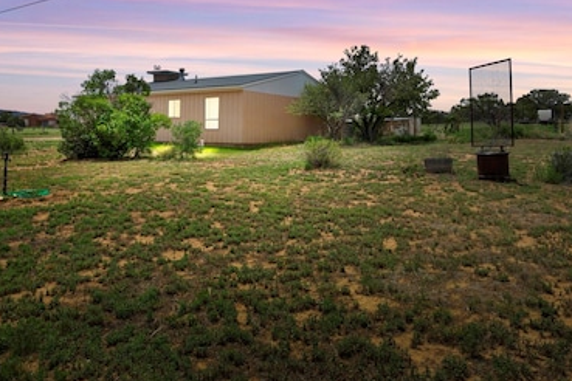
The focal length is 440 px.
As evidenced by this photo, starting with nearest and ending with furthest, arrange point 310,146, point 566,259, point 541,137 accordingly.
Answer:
point 566,259
point 310,146
point 541,137

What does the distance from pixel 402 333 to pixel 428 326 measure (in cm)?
22

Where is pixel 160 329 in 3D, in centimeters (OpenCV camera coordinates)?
(-94, 103, 359)

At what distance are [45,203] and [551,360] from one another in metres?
7.82

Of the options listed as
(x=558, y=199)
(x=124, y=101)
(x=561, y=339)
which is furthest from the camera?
(x=124, y=101)

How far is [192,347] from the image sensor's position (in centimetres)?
327

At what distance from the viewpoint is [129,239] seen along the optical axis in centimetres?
589

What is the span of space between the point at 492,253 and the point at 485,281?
86cm

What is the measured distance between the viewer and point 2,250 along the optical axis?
218 inches

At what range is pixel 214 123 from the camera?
21.5 m

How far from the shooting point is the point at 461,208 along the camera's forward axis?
23.2ft

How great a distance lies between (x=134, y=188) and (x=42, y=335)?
6080 mm

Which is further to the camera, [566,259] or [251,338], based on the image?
[566,259]

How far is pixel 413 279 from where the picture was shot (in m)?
4.39

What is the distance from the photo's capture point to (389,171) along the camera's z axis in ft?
36.0

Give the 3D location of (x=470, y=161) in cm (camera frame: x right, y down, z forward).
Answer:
(530, -85, 1218)

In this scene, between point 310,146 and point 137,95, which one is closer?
point 310,146

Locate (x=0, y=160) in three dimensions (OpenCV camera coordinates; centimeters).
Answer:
(-892, -105, 1451)

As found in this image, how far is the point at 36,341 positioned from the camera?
3.43 meters

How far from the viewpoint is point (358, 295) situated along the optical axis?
409 cm

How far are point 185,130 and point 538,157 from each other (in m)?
11.1

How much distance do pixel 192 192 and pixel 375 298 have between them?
5475mm

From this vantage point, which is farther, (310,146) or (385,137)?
(385,137)
